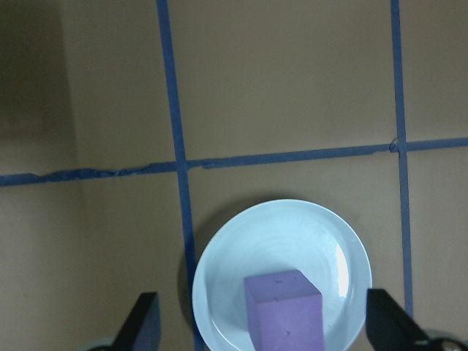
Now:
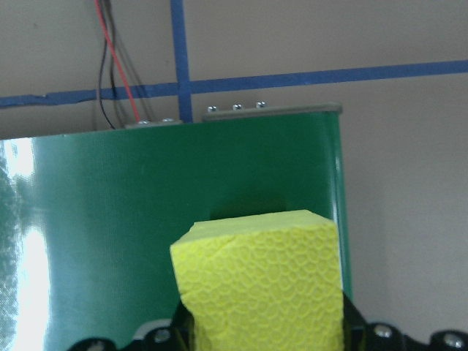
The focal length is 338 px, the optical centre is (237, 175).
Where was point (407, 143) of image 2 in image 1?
out of view
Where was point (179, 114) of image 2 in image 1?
out of view
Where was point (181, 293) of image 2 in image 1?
moved
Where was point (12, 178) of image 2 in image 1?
out of view
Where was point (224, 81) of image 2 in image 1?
out of view
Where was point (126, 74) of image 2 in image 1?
out of view
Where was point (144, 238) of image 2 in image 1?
out of view
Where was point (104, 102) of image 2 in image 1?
out of view
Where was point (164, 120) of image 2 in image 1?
out of view
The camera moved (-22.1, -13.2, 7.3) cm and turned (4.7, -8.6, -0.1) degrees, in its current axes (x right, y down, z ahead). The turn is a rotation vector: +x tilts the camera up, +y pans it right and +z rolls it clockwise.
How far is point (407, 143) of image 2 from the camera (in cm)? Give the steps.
Match in image 1: out of view, so can't triangulate
Estimated depth ~ 26.0 cm
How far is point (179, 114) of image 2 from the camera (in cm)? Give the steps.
Match in image 1: out of view, so can't triangulate
Estimated depth ~ 26.1 cm
